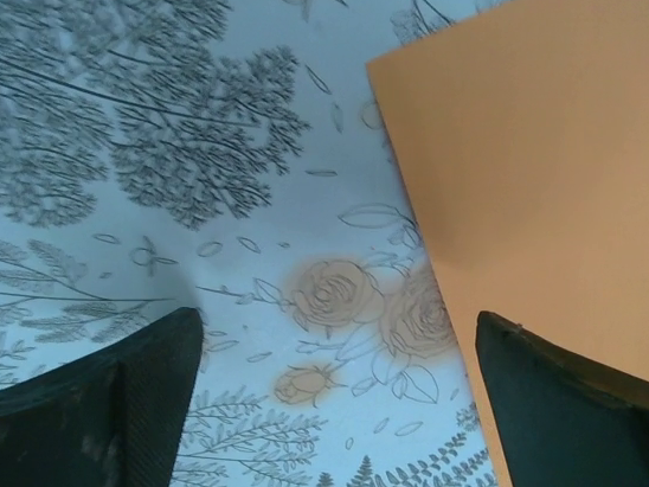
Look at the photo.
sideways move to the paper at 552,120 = 0.071 meters right
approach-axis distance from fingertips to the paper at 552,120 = 0.054 meters
